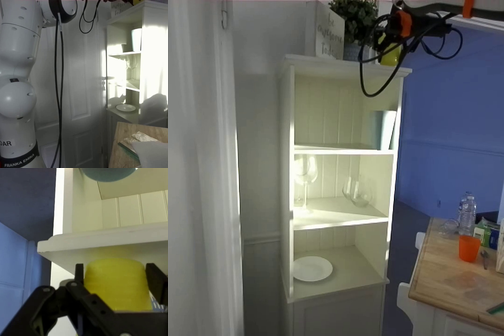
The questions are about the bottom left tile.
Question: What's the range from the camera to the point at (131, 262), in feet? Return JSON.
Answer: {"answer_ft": 0.5}

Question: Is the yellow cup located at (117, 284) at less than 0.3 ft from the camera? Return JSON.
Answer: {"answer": false}

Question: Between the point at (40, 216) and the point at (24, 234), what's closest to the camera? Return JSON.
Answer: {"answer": "point at (40, 216)"}

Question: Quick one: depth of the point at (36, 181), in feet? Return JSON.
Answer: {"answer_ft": 6.9}

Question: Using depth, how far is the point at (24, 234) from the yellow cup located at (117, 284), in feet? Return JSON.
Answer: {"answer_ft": 11.4}

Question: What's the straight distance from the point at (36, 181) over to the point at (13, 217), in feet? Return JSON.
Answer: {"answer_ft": 3.2}

